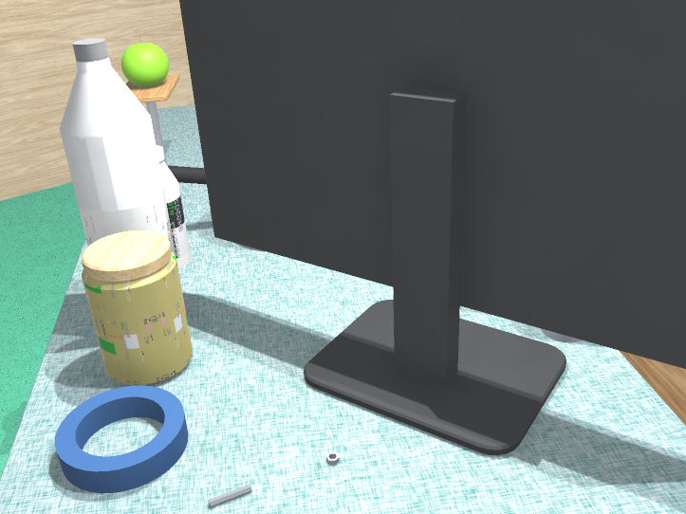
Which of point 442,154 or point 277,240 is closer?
point 442,154

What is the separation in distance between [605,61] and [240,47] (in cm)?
33.1

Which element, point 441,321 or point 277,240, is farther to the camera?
point 277,240

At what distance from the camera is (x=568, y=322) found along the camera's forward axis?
58.7cm

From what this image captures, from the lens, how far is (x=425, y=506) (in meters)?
0.547

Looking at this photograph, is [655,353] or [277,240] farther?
[277,240]

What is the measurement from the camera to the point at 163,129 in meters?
1.453

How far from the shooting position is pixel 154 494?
1.872 ft

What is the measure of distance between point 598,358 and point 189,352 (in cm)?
41.0

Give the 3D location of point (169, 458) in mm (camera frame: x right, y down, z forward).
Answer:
(-146, 170, 591)

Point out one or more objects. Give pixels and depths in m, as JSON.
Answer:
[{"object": "jar", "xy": [137, 306], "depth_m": 0.649}, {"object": "monitor", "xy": [489, 169], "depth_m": 0.568}]

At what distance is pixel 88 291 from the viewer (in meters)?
0.654

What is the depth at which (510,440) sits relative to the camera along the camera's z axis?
23.32 inches

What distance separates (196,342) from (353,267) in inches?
7.78

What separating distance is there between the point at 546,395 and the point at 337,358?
20.2cm

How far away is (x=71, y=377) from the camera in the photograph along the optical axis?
0.714 metres

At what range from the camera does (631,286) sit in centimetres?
54.3

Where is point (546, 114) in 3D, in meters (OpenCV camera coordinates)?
(0.151, -0.106, 0.522)
